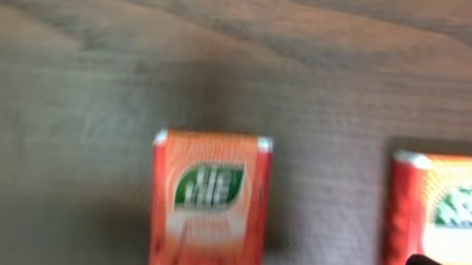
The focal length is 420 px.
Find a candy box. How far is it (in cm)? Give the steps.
Position in the image: (210, 174)
Opposite edges: (151, 226), (264, 234)
Apparent span = sqrt((264 - 151)**2 + (234 - 226)**2) = 113 px
Actual span ~ 3.5 cm
Distance = focal length * actual span / apparent span = 420 * 3.5 / 113 = 13.0 cm
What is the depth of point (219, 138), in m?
0.127
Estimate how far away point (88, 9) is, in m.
0.137
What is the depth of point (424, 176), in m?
0.129
